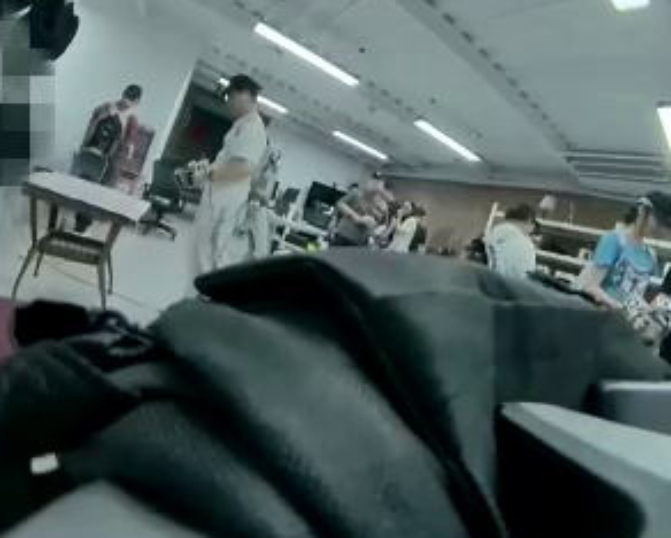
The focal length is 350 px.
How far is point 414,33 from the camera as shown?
279.9cm

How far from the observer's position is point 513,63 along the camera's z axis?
2578 millimetres

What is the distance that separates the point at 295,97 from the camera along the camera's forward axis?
5.011 meters

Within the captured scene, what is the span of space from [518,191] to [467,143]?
3.157ft

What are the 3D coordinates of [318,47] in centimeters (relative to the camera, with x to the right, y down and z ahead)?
(-36.4, -265.6, 389.9)

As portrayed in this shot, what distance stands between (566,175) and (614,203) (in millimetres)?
747

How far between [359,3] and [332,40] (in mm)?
932

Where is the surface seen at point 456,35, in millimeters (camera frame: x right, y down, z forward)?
(910, -2042, 2504)

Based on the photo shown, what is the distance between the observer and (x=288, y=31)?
12.264ft

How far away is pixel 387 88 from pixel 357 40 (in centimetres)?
104.0

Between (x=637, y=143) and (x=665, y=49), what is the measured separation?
5.593 feet

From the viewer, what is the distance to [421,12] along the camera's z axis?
233.3 centimetres

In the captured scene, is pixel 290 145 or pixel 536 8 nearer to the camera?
pixel 536 8

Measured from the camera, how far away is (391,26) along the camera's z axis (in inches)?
112.65

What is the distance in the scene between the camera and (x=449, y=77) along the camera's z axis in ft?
10.698

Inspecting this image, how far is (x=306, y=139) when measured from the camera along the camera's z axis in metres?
5.224

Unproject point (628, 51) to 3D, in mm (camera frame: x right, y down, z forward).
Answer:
(2045, -1664, 1644)

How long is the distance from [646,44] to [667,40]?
174 millimetres

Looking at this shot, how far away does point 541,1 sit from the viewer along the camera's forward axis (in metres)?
1.703
